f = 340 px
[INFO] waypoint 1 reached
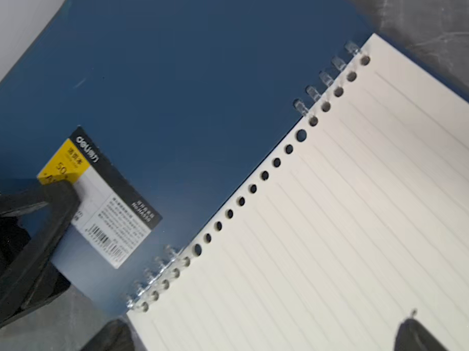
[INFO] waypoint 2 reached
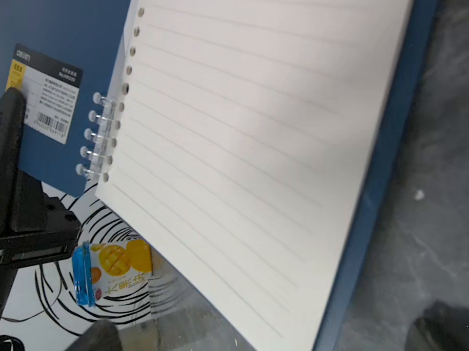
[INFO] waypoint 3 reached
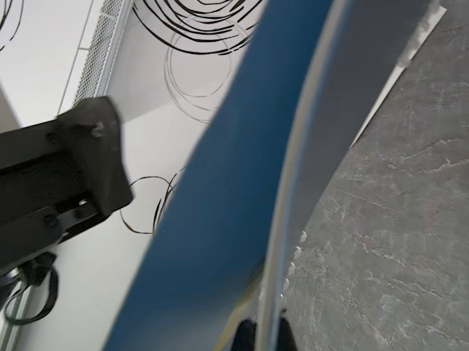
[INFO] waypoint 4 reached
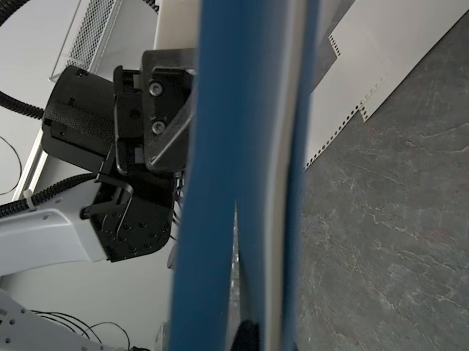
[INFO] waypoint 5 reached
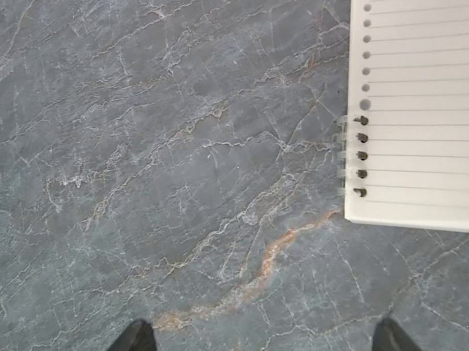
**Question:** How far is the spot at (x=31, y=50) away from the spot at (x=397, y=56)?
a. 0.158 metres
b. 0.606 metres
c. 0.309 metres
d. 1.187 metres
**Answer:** c

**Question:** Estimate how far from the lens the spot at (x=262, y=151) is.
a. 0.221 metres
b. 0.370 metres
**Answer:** a

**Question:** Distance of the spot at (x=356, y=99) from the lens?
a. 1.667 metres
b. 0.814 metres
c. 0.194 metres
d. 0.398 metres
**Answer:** c

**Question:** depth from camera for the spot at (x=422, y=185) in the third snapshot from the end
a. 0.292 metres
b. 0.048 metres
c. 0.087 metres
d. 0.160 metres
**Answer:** a

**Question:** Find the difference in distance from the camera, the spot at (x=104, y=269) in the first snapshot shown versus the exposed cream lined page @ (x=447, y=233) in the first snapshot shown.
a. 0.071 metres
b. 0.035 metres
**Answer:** a

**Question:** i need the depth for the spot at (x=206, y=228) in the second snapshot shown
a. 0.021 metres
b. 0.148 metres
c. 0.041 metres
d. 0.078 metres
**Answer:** b

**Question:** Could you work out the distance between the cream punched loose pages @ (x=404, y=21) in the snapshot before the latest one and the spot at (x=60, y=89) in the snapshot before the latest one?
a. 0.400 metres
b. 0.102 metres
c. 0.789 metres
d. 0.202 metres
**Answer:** a

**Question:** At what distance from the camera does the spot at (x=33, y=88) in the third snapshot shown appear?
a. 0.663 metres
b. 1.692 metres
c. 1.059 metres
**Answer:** a

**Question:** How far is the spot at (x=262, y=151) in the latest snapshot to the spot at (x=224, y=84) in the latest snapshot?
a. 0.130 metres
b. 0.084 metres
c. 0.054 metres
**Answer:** c

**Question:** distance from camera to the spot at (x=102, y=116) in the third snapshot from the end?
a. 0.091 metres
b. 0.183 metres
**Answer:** b

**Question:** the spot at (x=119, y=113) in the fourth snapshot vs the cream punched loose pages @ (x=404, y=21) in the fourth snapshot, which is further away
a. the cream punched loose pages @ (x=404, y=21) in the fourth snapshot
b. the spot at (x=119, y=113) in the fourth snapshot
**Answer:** a

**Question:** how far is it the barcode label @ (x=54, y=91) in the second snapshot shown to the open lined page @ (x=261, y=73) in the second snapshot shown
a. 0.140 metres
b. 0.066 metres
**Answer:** a

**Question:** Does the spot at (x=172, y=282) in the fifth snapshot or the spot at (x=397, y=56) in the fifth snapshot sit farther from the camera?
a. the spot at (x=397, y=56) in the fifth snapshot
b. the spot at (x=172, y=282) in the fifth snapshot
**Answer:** b

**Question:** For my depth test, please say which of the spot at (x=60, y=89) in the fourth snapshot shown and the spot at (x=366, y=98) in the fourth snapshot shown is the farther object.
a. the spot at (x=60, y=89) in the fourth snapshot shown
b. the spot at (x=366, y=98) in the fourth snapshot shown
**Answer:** b

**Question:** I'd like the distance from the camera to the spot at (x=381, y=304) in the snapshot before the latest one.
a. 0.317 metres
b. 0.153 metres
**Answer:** a

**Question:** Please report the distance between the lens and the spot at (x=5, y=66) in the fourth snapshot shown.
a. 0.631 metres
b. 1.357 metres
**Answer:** a

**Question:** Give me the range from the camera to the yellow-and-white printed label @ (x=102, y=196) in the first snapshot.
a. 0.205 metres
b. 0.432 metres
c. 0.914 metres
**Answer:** a

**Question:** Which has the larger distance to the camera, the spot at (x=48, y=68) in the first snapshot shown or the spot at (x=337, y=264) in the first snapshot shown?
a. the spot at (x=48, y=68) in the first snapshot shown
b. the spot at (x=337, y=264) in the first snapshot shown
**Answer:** a

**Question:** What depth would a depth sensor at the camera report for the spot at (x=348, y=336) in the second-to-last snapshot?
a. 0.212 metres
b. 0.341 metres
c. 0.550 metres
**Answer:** b

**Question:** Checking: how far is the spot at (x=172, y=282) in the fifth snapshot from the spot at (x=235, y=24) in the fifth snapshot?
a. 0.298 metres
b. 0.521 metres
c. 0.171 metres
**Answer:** c

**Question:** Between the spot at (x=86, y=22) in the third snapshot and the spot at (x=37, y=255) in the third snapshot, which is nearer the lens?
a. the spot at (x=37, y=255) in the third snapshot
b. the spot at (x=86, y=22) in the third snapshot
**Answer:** a

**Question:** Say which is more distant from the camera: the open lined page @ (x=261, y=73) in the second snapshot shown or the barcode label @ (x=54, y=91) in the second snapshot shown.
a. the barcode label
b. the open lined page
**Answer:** a

